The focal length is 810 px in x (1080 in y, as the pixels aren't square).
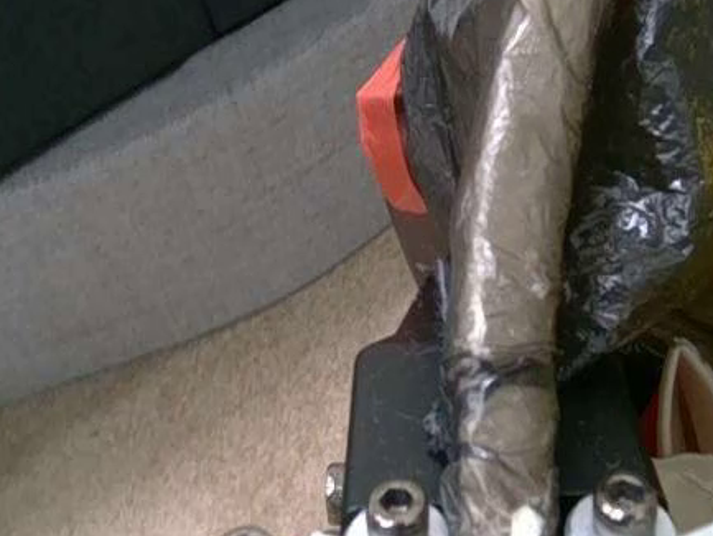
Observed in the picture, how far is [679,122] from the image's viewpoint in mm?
122

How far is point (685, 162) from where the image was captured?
12.3 cm

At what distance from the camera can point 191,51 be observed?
0.484m

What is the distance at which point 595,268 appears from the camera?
124mm

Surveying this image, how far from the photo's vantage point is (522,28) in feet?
0.367

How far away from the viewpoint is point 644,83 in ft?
0.400
